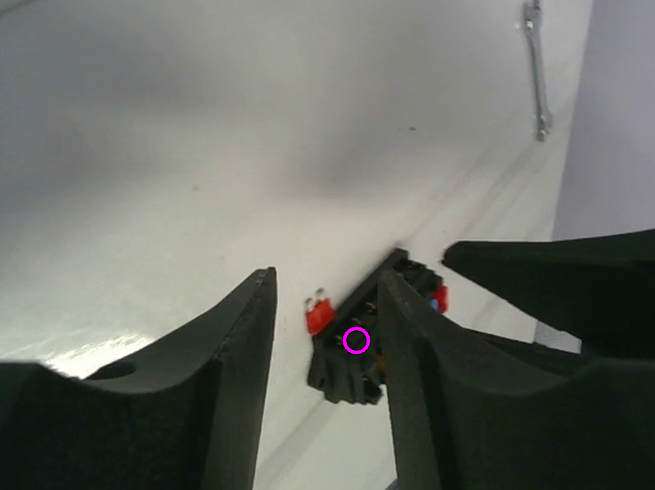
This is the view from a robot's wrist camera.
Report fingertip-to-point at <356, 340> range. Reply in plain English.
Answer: From the fingertips, the distance to the point at <356, 340> comes to 12.8 cm.
